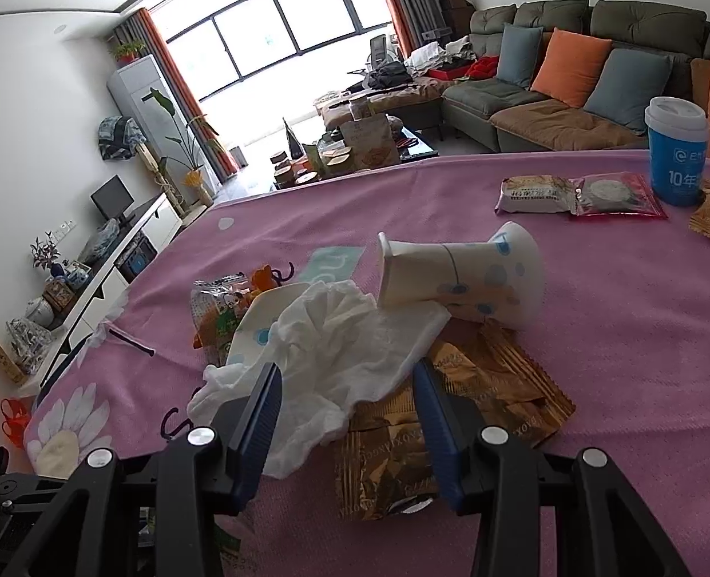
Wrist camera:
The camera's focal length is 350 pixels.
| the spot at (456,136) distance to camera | 206 cm |
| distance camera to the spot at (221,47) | 366 cm |
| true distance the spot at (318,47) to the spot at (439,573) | 503 cm |
